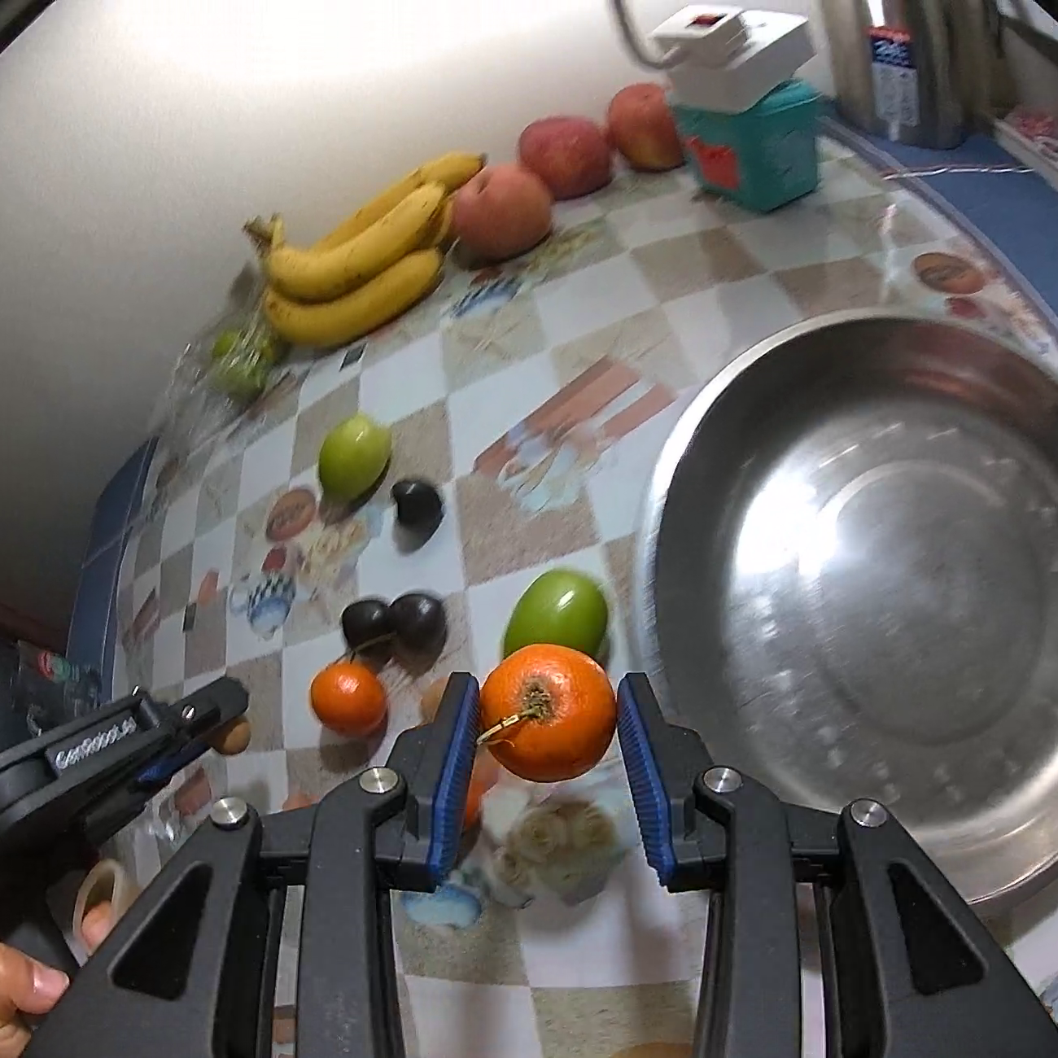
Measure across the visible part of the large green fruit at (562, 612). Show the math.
Actual size ≈ 3.4 cm
Opposite edges: (513, 612), (608, 613)
Apparent size = sqrt((608 - 513)^2 + (613 - 612)^2) = 95 px
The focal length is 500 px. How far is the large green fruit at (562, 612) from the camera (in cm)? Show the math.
Distance = focal length * actual size / apparent size = 500 * 3.4 / 95 = 17.9 cm
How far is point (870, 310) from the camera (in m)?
0.160
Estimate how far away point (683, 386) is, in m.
0.220
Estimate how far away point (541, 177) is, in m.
0.299
